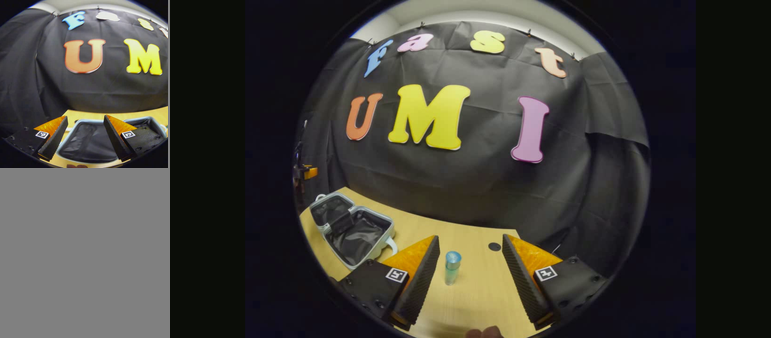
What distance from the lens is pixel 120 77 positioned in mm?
440

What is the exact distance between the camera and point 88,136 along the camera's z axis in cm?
24.6

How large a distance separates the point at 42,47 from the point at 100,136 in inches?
31.76

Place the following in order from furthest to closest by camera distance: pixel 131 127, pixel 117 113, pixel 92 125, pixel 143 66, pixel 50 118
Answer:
pixel 50 118 → pixel 117 113 → pixel 143 66 → pixel 92 125 → pixel 131 127

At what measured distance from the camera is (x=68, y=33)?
1.568 feet

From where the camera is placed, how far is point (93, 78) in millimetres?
479

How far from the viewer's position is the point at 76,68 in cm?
49.5

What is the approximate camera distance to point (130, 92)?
17.15 inches

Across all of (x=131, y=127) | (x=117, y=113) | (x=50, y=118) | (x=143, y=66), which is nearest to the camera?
(x=131, y=127)

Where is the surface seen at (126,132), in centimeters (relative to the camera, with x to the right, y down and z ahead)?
(4.9, 6.5, 5.9)

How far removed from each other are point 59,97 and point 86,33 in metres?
0.607

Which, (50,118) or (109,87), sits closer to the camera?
(109,87)

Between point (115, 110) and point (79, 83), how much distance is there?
34.0 cm

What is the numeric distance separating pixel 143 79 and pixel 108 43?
378mm

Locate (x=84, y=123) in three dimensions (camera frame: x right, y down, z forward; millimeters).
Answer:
(0, 230, 331)

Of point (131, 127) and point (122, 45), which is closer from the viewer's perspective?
point (131, 127)

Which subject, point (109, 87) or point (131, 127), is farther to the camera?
point (109, 87)

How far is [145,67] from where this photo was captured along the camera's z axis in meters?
0.381

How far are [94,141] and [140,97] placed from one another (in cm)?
45.3

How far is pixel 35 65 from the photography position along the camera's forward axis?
51.3cm

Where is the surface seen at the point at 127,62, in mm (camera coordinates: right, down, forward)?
(284, -167, 415)

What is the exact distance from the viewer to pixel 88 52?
0.466 m

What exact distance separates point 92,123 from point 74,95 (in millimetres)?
265
